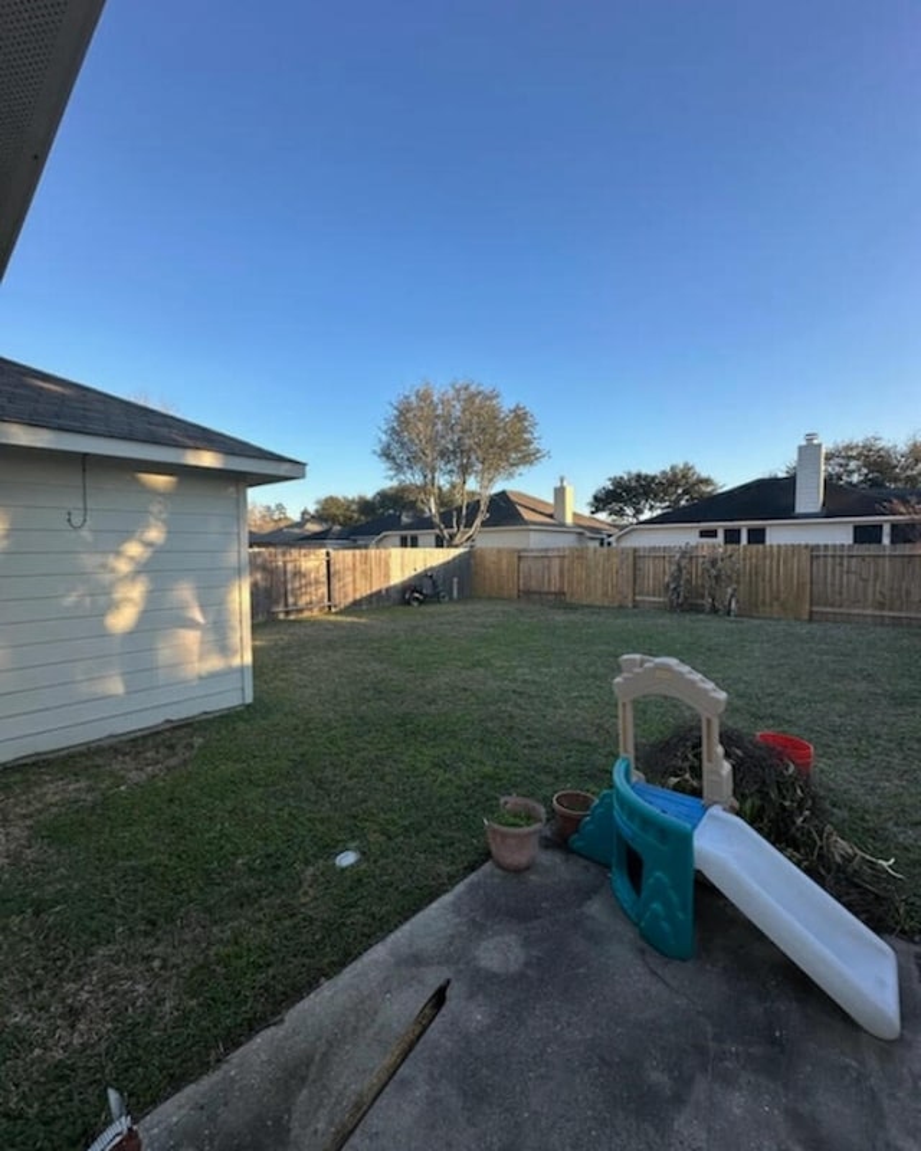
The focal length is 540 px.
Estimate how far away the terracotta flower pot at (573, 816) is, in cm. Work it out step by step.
Opposite edges: (566, 790), (566, 843)
Physical size ≈ 26.2 cm
Apparent size = 843 − 790 = 53 px
Distance from the camera = focal length × physical size ÷ apparent size = 540 × 26.2 ÷ 53 = 266.9 cm
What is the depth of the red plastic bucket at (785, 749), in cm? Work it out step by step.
Opposite edges: (757, 733), (811, 771)
Physical size ≈ 33.7 cm
Apparent size = √((811 − 757)² + (771 − 733)²) = 66 px
Distance from the camera = focal length × physical size ÷ apparent size = 540 × 33.7 ÷ 66 = 275.7 cm
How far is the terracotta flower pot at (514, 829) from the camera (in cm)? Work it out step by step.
Opposite edges: (514, 795), (514, 872)
Physical size ≈ 33.3 cm
Apparent size = 872 − 795 = 77 px
Distance from the camera = focal length × physical size ÷ apparent size = 540 × 33.3 ÷ 77 = 233.5 cm
